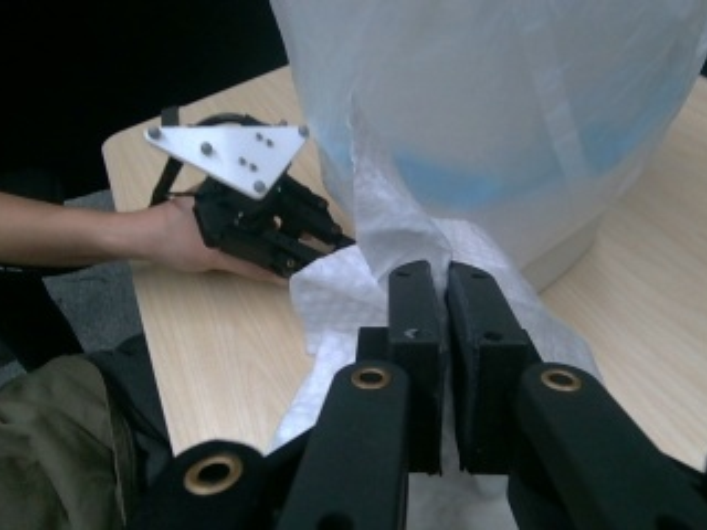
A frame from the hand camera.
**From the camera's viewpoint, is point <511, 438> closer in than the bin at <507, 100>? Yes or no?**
yes

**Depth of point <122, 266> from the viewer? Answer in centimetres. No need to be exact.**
About 143 centimetres from the camera.

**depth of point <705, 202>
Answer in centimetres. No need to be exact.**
Estimated at 38 centimetres.

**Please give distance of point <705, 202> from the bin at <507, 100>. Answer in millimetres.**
roughly 298 millimetres

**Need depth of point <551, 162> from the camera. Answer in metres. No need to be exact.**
The camera is 0.21 metres from point <551, 162>.

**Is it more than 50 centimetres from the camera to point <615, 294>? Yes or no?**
no

